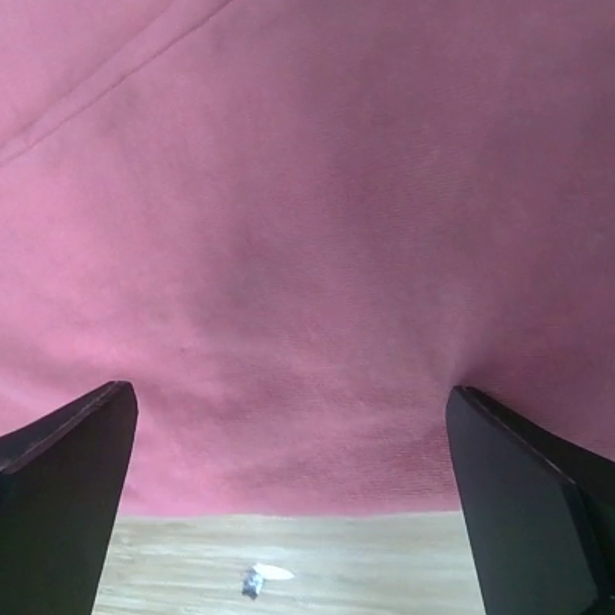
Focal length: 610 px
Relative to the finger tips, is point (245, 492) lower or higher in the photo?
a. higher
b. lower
b
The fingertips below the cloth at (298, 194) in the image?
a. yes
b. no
a
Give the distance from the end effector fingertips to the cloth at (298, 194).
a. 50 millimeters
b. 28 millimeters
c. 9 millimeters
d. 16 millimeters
a
